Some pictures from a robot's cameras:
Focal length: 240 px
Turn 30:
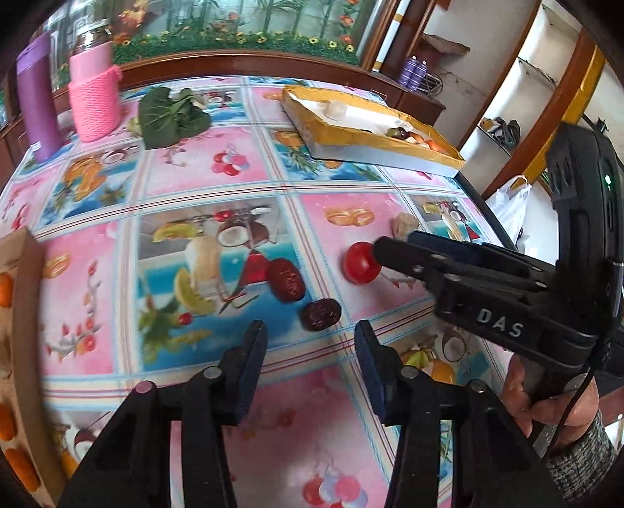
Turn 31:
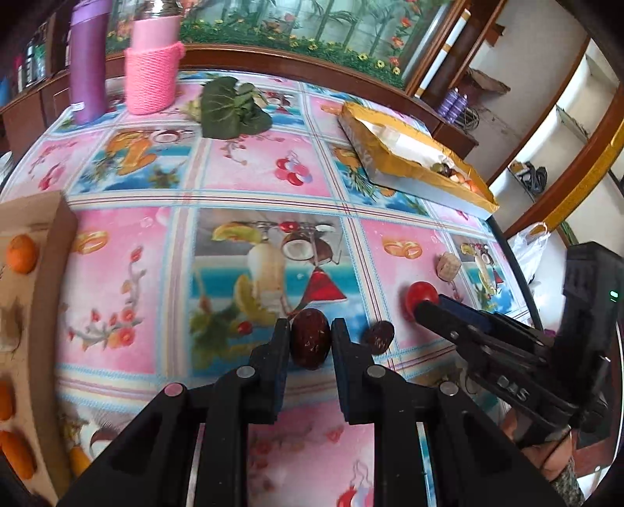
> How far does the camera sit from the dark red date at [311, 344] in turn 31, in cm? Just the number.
11.2
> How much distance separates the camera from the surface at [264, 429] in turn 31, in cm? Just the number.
11.0
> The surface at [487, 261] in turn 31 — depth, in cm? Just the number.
28.9
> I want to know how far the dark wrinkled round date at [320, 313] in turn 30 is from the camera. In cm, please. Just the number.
14.7
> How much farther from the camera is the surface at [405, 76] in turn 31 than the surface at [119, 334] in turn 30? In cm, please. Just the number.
86.9
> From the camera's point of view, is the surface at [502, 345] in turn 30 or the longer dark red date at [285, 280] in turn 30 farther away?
longer dark red date at [285, 280] in turn 30
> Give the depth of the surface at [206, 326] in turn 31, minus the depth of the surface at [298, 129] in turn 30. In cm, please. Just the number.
-14.8
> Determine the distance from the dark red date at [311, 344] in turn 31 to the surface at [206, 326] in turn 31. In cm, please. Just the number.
6.7
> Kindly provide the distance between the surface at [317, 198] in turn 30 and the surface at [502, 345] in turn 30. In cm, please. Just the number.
19.6
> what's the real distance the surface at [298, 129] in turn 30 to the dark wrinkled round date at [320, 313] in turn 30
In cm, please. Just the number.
24.7
